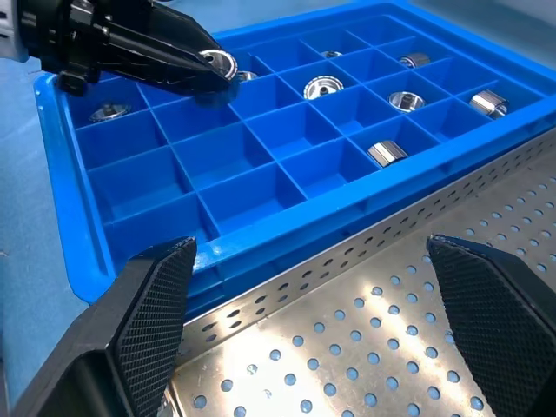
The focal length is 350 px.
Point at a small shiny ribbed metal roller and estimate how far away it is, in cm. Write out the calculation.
Pixel: (385, 152)
Endpoints: (373, 158), (399, 147)
Size in the image = √((399 − 373)² + (158 − 147)²) = 28 px
Actual size ≈ 2.1 cm
Depth = focal length × actual size ÷ size in the image = 350 × 2.1 ÷ 28 = 26.2 cm
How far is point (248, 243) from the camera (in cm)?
16.2
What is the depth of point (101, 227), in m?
0.177
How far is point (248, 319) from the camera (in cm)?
18.9
